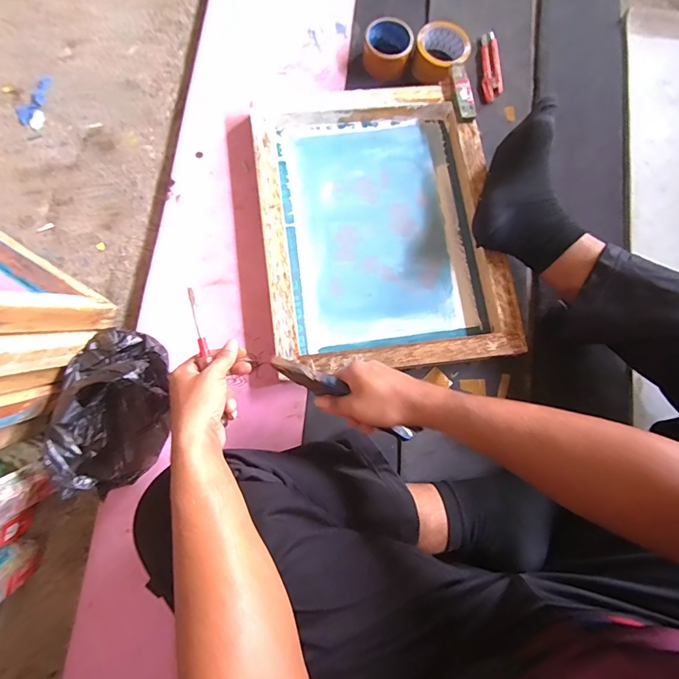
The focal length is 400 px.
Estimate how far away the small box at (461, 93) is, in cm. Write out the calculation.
Opposite edges: (457, 64), (468, 122)
Real size ≈ 10.1 cm
Size in pixels = √((468 − 457)² + (122 − 64)²) = 59 px
Depth = focal length × real size ÷ size in pixels = 400 × 10.1 ÷ 59 = 68.5 cm
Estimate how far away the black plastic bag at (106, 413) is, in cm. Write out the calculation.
Opposite edges: (105, 329), (105, 494)
Real size ≈ 22.2 cm
Size in pixels = 494 − 329 = 165 px
Depth = focal length × real size ÷ size in pixels = 400 × 22.2 ÷ 165 = 53.8 cm
